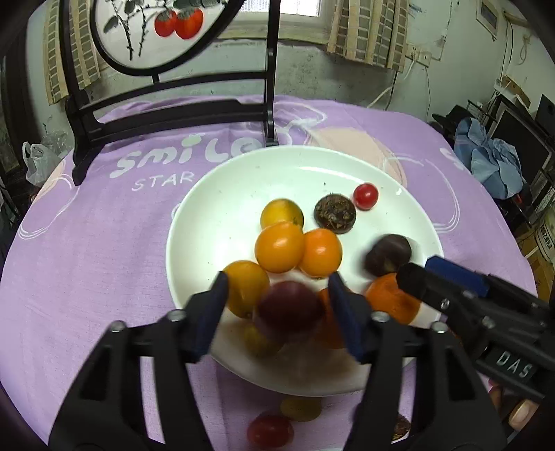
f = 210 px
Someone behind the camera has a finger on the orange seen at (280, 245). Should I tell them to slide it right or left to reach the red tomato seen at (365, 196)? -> right
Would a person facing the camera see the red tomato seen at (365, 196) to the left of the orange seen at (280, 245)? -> yes
